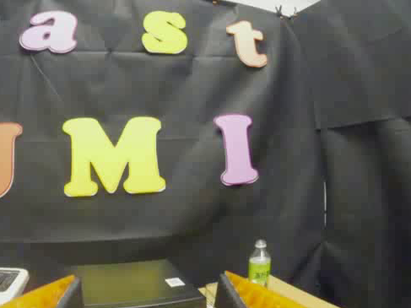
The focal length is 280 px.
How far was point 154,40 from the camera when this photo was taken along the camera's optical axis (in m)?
1.06

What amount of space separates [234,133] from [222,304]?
0.94 metres

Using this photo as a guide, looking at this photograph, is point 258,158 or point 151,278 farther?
point 258,158

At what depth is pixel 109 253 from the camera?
77.2 cm

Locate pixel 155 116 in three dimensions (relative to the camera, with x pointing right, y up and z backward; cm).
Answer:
(-17.8, 16.1, -99.2)

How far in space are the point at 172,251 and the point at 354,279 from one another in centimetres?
76.0

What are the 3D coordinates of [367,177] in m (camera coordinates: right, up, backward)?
(0.642, -0.085, -0.949)

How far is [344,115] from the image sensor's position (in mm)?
1059

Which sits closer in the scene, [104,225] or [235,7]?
[104,225]

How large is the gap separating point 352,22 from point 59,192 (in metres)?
1.42

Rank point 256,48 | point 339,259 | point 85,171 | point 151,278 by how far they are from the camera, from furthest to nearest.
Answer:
point 256,48 > point 339,259 > point 85,171 > point 151,278

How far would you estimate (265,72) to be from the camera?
1187 mm

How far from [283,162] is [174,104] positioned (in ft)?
1.66

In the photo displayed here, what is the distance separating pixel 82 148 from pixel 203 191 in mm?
444

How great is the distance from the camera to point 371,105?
939 millimetres

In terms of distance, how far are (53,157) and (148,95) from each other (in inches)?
17.05

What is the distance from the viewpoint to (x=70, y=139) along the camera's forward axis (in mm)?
835

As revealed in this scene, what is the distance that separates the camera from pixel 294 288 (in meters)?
0.71

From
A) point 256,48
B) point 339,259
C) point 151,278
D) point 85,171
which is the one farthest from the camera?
point 256,48

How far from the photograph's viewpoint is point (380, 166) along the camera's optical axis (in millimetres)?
904

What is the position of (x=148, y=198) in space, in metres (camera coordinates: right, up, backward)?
(-0.186, -0.167, -0.878)

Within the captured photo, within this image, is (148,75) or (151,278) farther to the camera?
(148,75)

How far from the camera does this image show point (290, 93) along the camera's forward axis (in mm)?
1188
